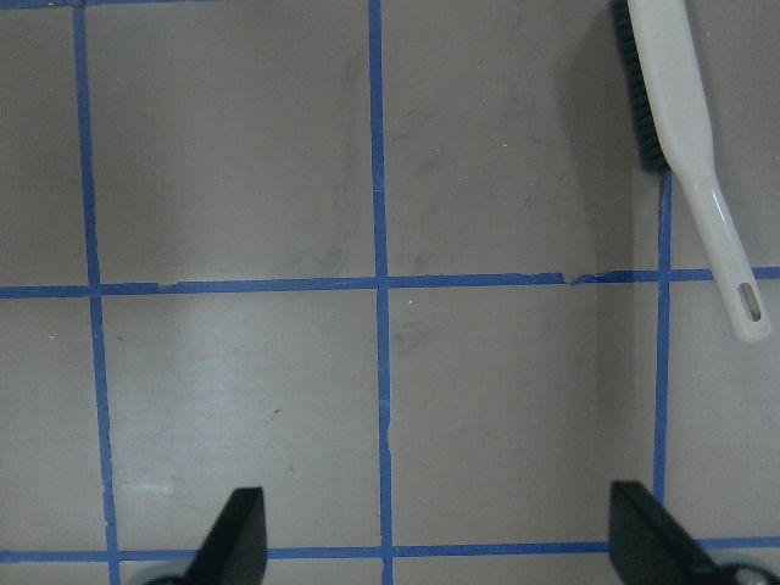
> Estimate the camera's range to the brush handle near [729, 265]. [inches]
~15.7 inches
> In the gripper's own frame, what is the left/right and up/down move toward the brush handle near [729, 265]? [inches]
right 8.9 inches and up 2.2 inches
